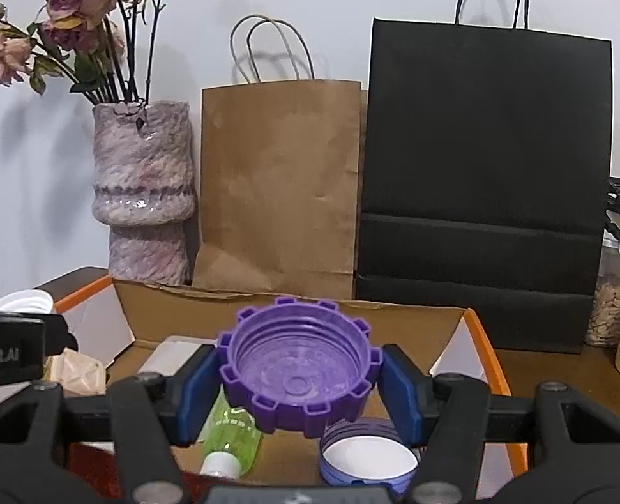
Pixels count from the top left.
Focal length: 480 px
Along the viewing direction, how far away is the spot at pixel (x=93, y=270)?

The spot at pixel (x=93, y=270) has a depth from the camera of 68.0 centimeters.

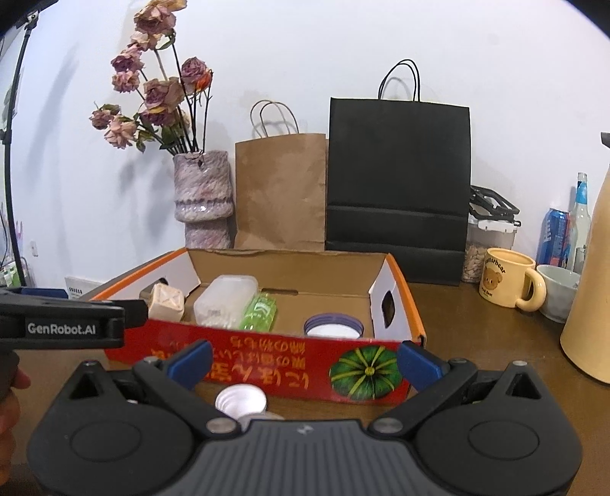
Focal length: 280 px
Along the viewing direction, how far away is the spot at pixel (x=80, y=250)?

The spot at pixel (x=80, y=250) has a depth from the camera of 87.7 centimeters.

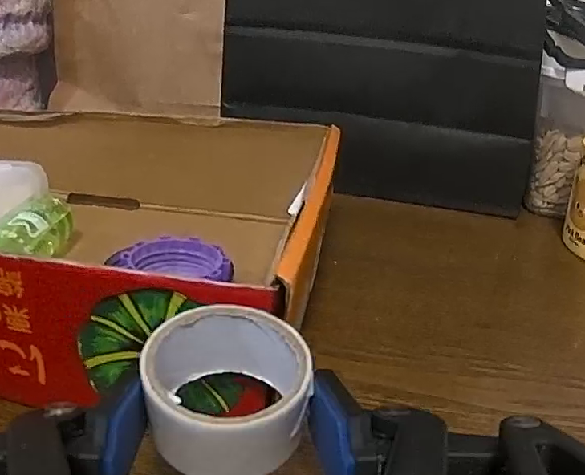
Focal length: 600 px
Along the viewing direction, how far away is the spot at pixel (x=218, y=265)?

The spot at pixel (x=218, y=265) has a depth from the camera of 29.5 centimeters.

